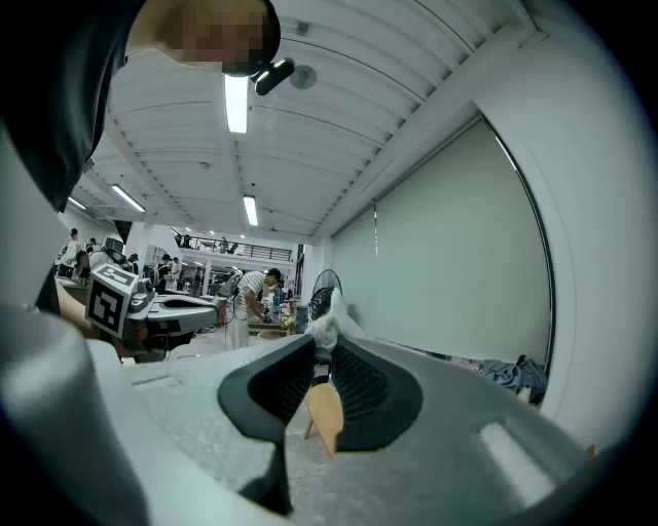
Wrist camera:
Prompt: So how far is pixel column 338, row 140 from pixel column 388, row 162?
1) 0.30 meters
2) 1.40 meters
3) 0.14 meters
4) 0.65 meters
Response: 4

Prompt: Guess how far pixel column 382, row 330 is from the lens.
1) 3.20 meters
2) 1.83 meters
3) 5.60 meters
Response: 2

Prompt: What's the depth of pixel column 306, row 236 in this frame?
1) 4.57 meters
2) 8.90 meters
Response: 1

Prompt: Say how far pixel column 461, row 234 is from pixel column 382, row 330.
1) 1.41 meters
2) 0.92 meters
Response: 1

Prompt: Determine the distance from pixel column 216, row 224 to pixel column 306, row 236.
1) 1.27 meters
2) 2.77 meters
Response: 2

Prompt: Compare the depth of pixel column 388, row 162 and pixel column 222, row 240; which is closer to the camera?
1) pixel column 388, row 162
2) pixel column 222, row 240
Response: 1

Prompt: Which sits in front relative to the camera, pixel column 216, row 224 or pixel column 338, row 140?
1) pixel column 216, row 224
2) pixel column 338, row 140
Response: 2

